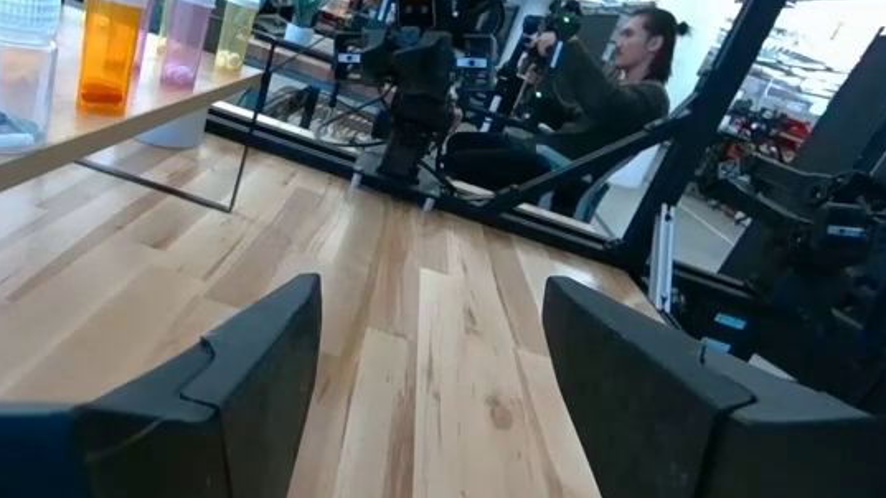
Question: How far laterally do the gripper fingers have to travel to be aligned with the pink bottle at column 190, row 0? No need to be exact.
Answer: 149mm to the left

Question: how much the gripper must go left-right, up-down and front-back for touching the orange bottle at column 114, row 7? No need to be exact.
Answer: 139mm to the left, then 59mm up, then 163mm forward

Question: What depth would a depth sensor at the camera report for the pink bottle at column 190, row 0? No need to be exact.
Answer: 359mm

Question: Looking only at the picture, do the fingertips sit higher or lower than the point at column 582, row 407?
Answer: higher

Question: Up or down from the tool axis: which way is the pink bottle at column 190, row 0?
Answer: up

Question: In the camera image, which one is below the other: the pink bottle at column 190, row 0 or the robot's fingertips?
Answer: the robot's fingertips

